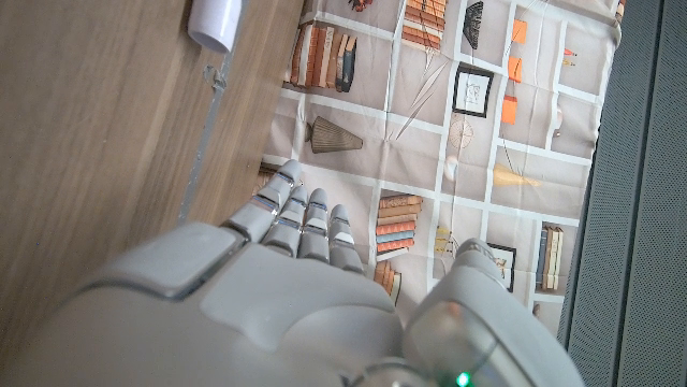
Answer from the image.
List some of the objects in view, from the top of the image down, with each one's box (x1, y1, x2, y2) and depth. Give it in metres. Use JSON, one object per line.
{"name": "bookshelf print fabric sheet", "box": [264, 0, 619, 320], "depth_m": 0.615}
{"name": "white plastic cylinder", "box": [188, 0, 243, 53], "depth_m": 0.192}
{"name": "gray perforated panel", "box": [559, 1, 660, 386], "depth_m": 1.061}

